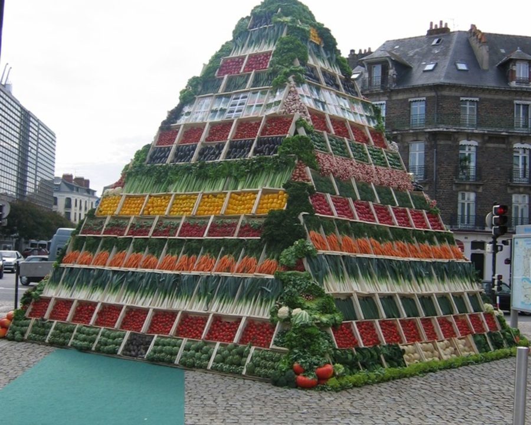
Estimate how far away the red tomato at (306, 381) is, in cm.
1185.2
